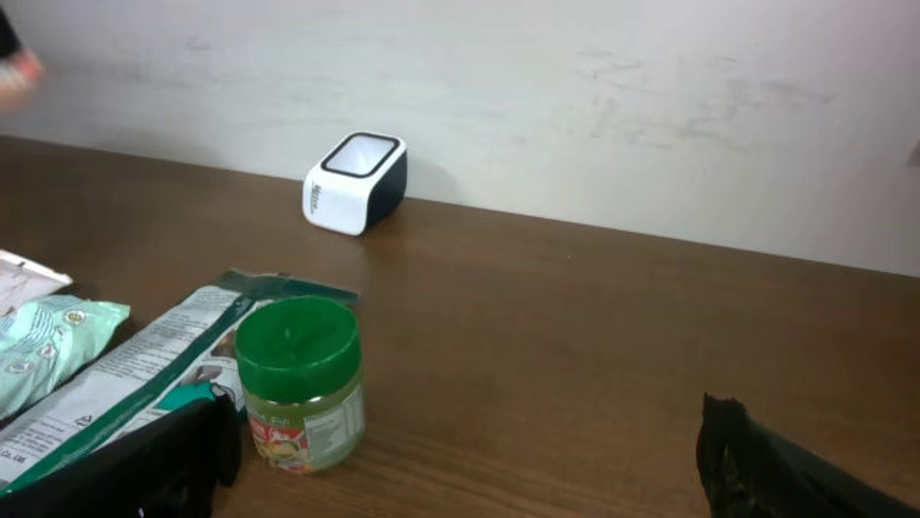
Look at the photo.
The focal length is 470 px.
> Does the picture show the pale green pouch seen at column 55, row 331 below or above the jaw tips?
above
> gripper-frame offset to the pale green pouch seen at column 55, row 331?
26.8 cm to the left, 10.1 cm down, 18.5 cm forward
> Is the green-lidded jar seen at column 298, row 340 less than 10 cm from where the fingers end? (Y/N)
N
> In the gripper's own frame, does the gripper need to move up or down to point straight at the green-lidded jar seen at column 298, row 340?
down
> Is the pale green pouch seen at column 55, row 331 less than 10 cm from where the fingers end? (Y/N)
N
